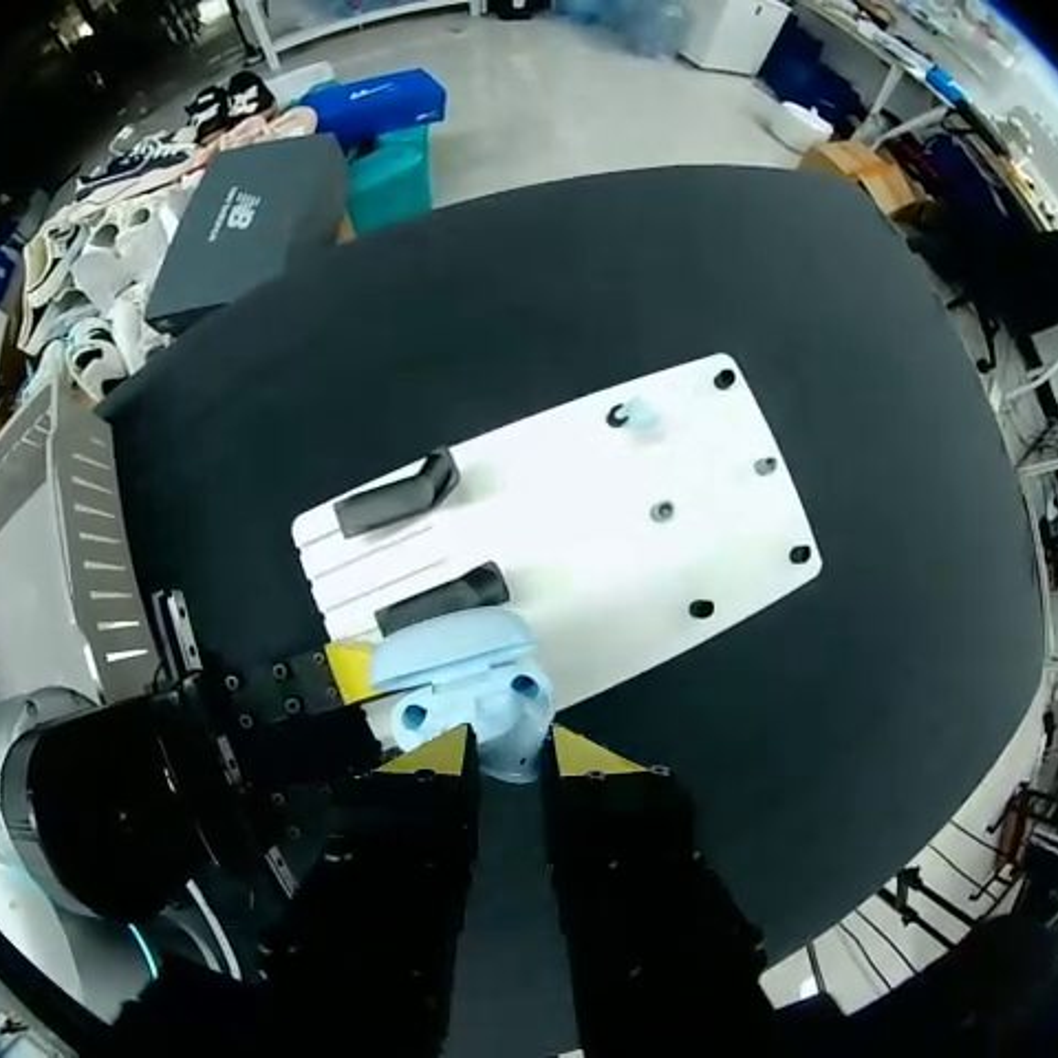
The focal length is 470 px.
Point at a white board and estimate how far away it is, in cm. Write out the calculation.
Location: (558, 494)
Edges: (503, 427), (616, 681)
Size in the image = sqrt((616 - 503)^2 + (681 - 427)^2) = 278 px
Actual size: about 15.7 cm
Depth = focal length * actual size / size in the image = 470 * 15.7 / 278 = 26.5 cm
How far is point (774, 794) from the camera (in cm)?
25.8
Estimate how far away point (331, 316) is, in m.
0.269
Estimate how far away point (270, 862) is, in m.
0.130
